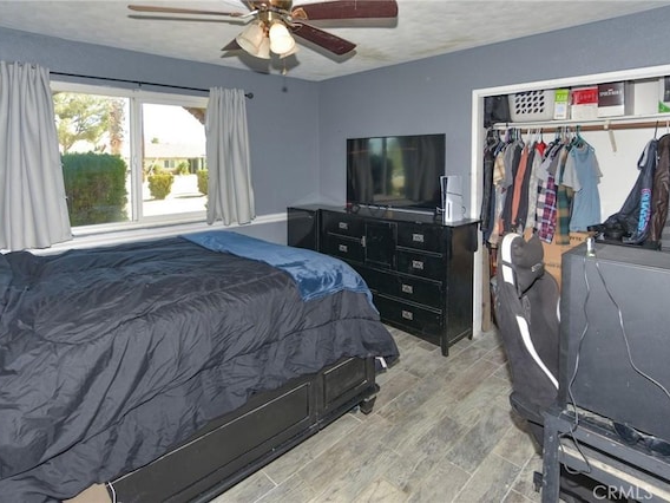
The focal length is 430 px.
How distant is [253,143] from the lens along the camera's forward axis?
4452 millimetres

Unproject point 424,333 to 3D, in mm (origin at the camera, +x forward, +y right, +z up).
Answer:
(3611, 756, -695)

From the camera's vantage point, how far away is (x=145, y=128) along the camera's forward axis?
380cm

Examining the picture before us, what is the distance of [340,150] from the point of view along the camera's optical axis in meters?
4.80

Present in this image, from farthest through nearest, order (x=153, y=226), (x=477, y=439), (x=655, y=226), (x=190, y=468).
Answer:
(x=153, y=226)
(x=655, y=226)
(x=477, y=439)
(x=190, y=468)

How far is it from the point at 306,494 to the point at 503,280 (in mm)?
1355

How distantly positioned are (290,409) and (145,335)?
0.85 m

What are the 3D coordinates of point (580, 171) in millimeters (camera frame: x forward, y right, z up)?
(3497, 2034, 659)

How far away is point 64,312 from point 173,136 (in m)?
2.58

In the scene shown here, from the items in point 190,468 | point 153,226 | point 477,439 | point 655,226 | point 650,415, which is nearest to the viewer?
point 650,415

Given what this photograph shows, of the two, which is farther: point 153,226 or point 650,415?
point 153,226

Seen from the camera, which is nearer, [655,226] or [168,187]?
[655,226]

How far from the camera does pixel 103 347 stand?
162cm

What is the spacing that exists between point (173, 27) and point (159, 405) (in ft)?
8.46

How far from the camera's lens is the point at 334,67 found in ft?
13.8

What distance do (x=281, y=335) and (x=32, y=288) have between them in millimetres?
1263

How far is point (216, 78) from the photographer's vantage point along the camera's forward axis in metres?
4.10

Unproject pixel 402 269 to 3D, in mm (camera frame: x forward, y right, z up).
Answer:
(3700, 590, -158)

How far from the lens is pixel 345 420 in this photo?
258 centimetres

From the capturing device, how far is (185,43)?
3.39 metres

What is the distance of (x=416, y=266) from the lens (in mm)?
3577

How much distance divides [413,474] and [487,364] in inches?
56.6

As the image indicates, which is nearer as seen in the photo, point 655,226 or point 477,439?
point 477,439
